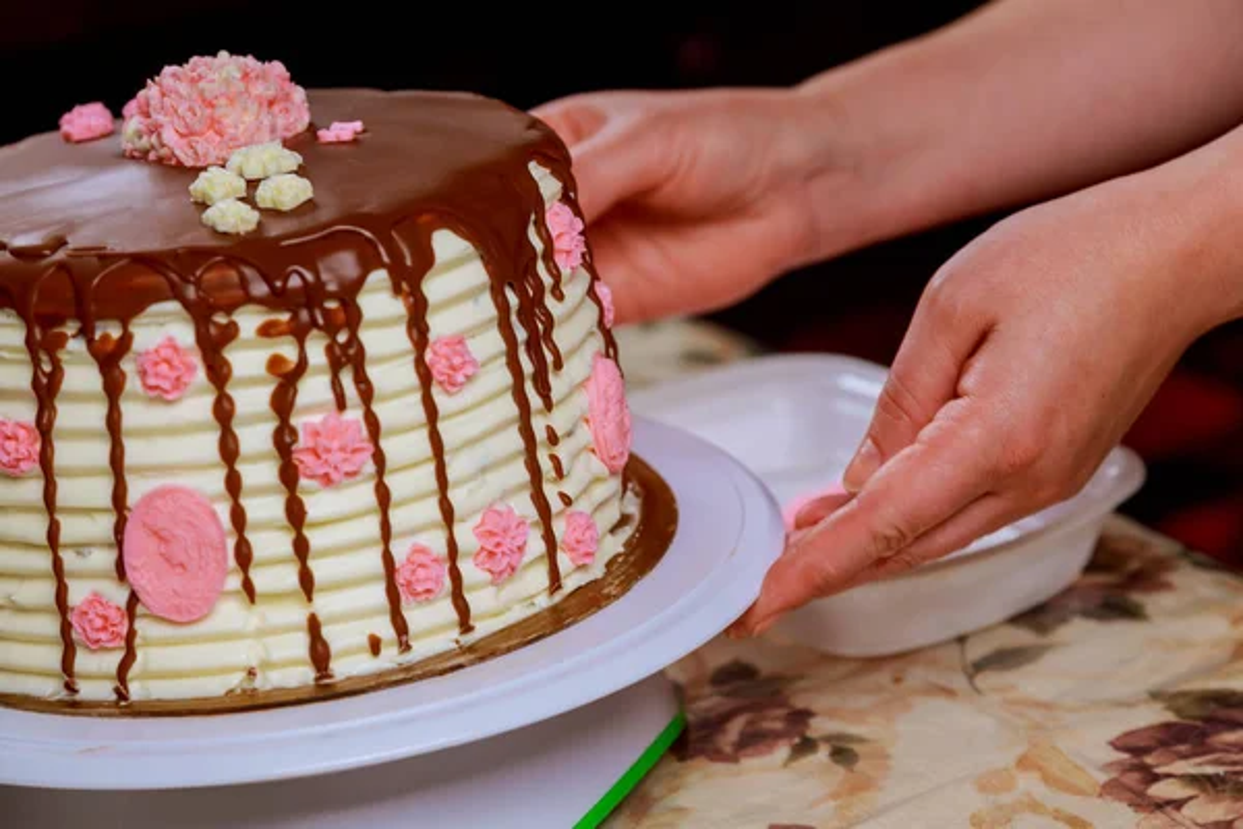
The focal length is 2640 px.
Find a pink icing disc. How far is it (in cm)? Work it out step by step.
Pixel: (177, 554)
Edge pixels: (166, 486), (185, 620)
Size in pixels = sqrt((185 - 166)^2 + (620 - 486)^2) = 135 px
True size: about 3.9 cm
Distance from the camera = focal length * true size / size in pixels = 2640 * 3.9 / 135 = 76.3 cm
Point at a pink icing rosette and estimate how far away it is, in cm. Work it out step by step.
Pixel: (214, 110)
Edge pixels: (123, 129), (305, 92)
Size in pixels = sqrt((305 - 123)^2 + (129 - 92)^2) = 186 px
True size: about 5.8 cm
Distance from the camera = focal length * true size / size in pixels = 2640 * 5.8 / 186 = 82.3 cm
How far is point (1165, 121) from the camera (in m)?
1.082
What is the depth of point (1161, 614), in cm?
97.1
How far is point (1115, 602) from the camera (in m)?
0.984
